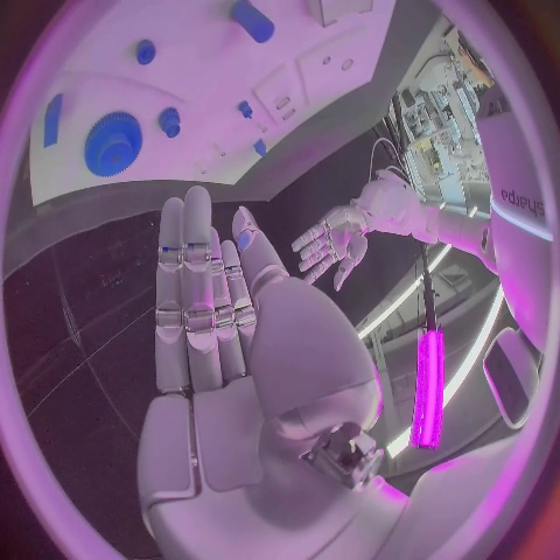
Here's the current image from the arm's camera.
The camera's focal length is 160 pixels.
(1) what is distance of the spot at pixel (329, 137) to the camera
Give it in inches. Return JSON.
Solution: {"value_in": 16.7}
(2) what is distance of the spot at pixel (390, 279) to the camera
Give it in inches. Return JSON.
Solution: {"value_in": 46.9}
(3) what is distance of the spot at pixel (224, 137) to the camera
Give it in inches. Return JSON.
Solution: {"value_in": 8.1}
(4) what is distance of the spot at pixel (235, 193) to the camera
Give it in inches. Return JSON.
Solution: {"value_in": 18.1}
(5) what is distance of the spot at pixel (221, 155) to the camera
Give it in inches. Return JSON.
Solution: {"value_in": 9.6}
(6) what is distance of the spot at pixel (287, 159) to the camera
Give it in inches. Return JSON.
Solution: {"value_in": 17.4}
